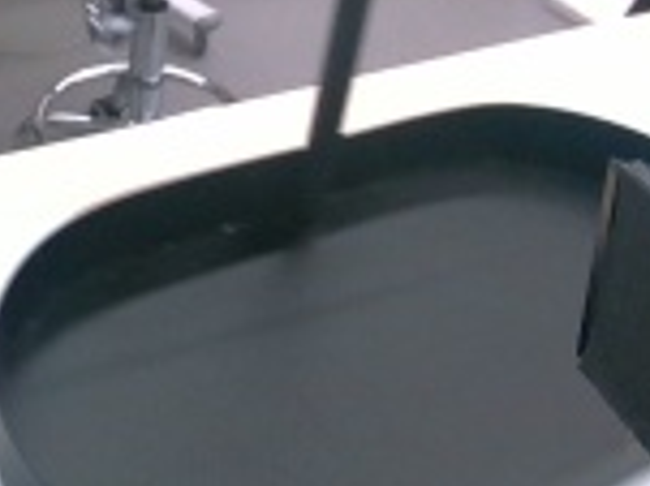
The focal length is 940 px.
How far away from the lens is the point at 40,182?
14.65 inches

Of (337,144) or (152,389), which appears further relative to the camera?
(337,144)

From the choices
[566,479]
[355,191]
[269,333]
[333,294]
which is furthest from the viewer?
[355,191]

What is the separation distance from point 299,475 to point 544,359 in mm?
105

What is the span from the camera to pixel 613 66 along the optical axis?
542 millimetres

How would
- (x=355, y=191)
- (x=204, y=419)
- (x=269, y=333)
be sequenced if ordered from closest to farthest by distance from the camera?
(x=204, y=419)
(x=269, y=333)
(x=355, y=191)

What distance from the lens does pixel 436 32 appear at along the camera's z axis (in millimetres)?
2059

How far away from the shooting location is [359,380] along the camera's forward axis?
31.3 cm

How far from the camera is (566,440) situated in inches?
12.21

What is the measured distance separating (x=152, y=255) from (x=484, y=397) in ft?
0.403

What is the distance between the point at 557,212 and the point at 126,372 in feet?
0.668

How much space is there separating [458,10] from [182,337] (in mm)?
1970

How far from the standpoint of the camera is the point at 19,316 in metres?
0.285

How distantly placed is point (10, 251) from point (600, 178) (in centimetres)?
24.8

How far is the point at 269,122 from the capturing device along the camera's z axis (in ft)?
1.456

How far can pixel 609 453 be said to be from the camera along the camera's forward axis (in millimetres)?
271

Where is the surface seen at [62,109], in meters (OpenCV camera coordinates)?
(-0.440, -0.223, 1.514)

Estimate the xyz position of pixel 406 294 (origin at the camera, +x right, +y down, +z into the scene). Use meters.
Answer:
(0.028, 0.019, 0.351)

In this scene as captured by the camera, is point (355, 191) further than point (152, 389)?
Yes

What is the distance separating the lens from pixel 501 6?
2.223 metres

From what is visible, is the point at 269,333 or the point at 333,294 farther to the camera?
the point at 333,294

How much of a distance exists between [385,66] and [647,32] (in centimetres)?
132.8

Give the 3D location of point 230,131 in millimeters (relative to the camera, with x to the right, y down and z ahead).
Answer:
(-45, -52, 431)
